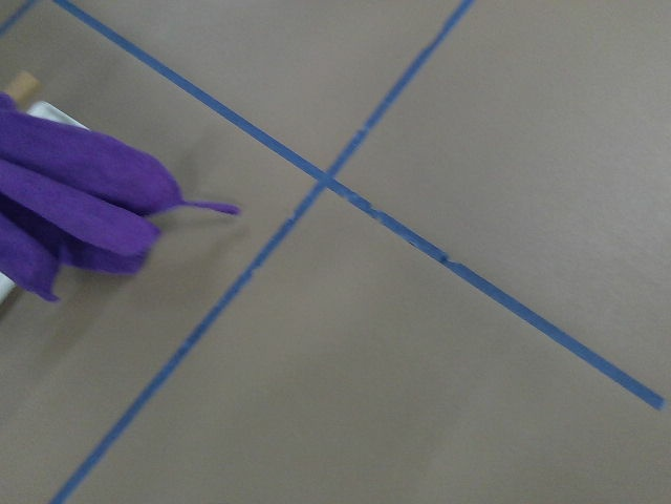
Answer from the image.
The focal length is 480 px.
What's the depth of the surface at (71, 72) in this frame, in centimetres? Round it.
50 centimetres
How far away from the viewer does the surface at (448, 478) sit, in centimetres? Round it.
36 centimetres
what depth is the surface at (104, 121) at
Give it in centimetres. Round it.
48 centimetres
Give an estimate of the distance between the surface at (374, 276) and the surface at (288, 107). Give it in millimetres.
185 millimetres
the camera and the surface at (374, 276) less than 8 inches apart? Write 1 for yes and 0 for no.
0
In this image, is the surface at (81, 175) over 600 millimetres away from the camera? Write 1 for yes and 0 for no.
0
